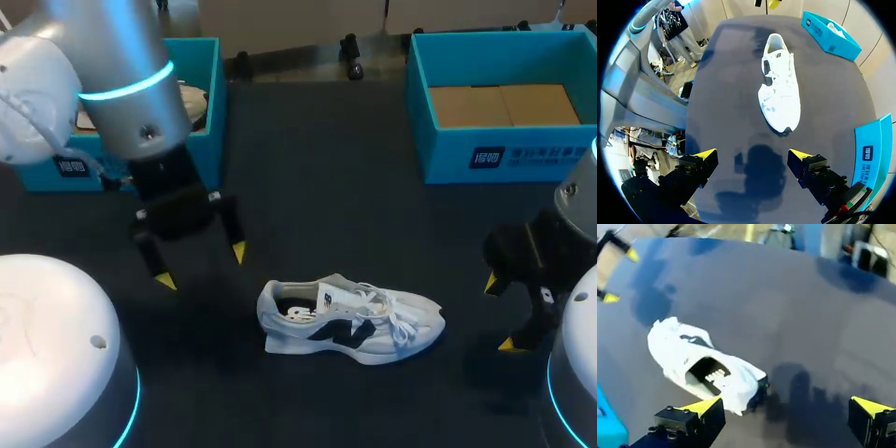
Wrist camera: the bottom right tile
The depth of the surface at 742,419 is 30 centimetres.
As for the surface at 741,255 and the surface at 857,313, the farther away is the surface at 741,255.
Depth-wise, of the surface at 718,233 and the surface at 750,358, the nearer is the surface at 750,358.
